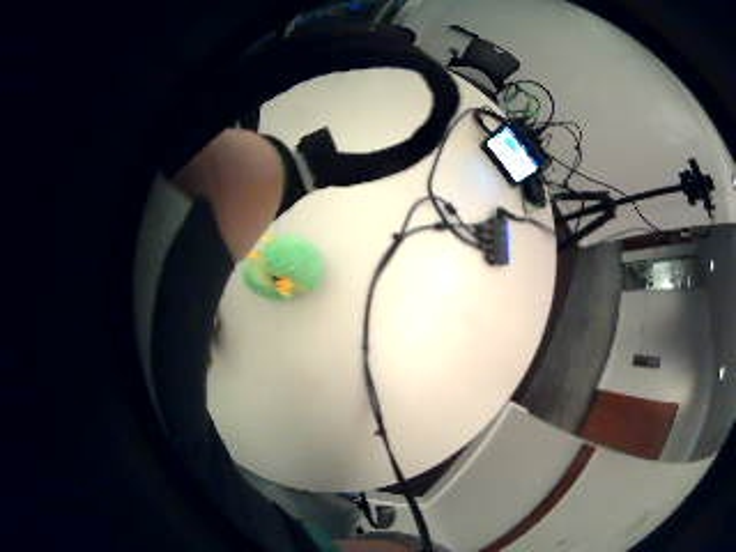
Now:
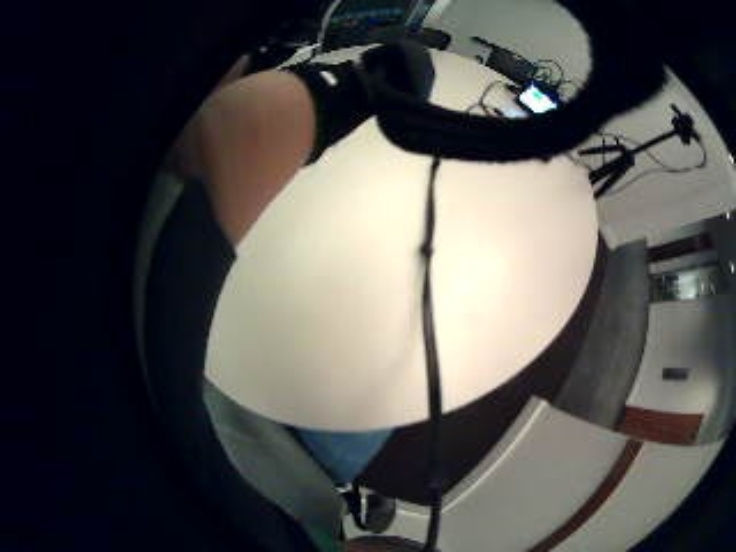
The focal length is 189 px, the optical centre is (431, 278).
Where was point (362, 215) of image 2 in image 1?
[316, 405]
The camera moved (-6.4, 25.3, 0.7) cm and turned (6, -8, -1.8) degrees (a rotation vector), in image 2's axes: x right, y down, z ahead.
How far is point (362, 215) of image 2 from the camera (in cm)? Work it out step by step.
Match in image 1: (316, 405)
Lens distortion: too large to triangulate
Estimated depth ≈ 17.9 cm
